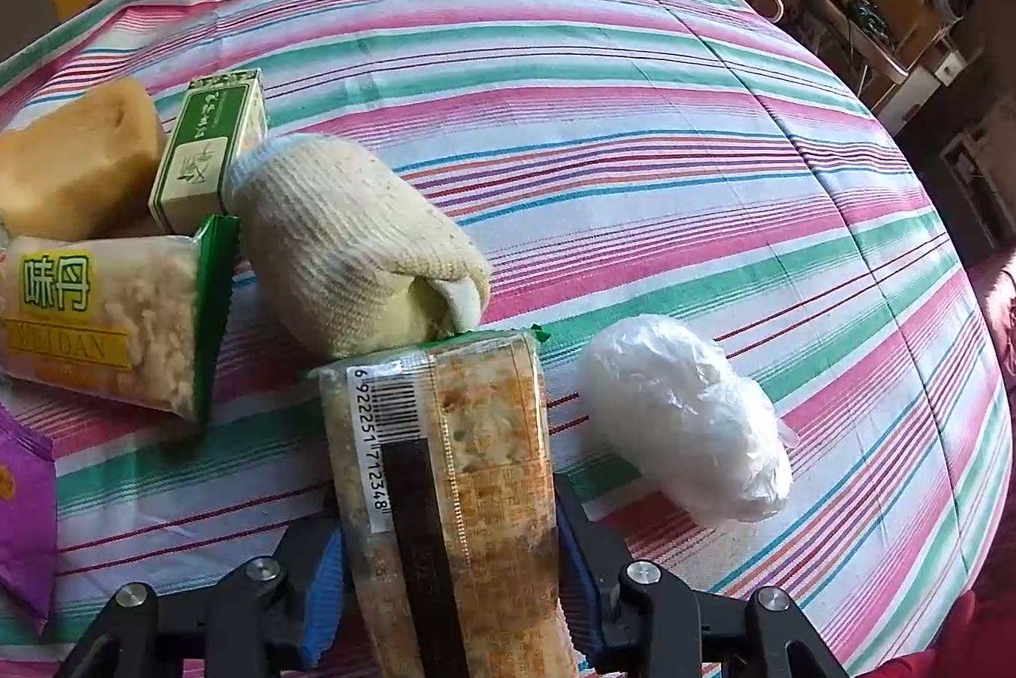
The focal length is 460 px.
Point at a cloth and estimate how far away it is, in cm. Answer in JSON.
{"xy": [356, 260], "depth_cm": 9.8}
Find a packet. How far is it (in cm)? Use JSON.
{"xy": [439, 432], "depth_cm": 9.5}
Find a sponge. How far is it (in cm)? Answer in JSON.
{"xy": [81, 170], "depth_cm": 10.9}
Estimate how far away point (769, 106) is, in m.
0.220
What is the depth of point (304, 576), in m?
0.076
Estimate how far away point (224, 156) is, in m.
0.125
